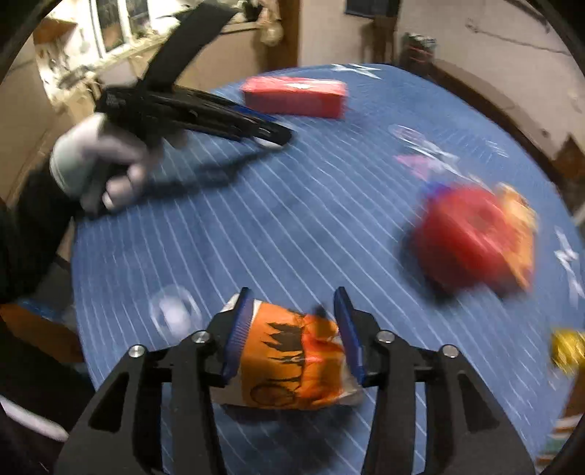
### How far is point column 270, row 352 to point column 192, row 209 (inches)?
4.9 inches

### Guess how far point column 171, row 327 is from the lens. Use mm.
118 millimeters

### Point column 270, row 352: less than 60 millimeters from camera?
no

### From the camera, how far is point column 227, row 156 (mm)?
193 millimeters

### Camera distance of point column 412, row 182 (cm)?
18.3 centimeters

